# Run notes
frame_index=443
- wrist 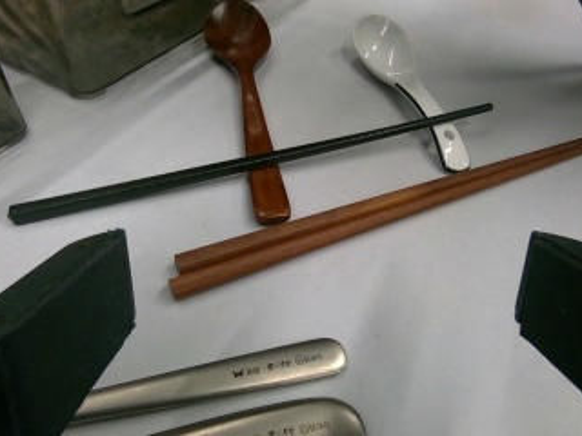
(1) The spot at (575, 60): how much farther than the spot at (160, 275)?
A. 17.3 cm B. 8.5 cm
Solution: A. 17.3 cm
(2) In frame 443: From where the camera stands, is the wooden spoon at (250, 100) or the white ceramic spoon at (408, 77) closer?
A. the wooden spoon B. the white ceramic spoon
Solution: A. the wooden spoon
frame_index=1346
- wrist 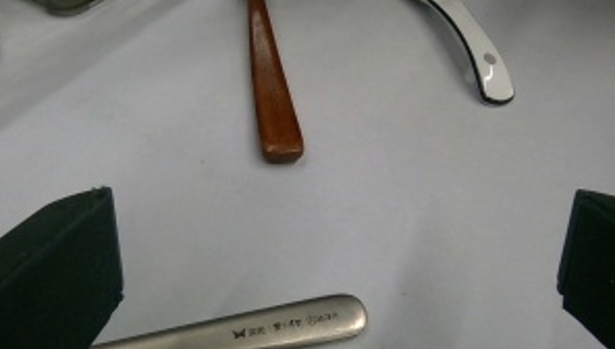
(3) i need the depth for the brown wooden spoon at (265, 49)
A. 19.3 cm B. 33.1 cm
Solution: A. 19.3 cm
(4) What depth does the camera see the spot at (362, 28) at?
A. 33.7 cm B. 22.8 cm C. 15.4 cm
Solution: B. 22.8 cm
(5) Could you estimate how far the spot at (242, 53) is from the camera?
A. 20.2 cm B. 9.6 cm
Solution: A. 20.2 cm
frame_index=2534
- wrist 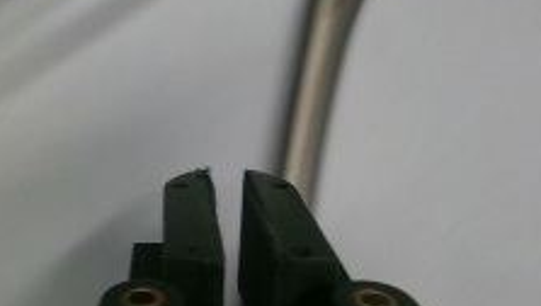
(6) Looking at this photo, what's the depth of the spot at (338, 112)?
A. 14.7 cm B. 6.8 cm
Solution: A. 14.7 cm
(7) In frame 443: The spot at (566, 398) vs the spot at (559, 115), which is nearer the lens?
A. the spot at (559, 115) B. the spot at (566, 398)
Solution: B. the spot at (566, 398)
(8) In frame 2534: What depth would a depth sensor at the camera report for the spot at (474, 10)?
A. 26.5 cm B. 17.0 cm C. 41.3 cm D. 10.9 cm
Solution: B. 17.0 cm
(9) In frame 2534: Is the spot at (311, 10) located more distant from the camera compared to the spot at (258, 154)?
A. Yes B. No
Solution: A. Yes
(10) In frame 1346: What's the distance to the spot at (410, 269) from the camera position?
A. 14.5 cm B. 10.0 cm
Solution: A. 14.5 cm
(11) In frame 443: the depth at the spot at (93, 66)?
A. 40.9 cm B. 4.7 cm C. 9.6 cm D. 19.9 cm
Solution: D. 19.9 cm
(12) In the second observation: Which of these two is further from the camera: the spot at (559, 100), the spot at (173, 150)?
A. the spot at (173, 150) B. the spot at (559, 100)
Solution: B. the spot at (559, 100)
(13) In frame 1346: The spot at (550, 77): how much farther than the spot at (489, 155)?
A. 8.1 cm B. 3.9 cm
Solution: B. 3.9 cm
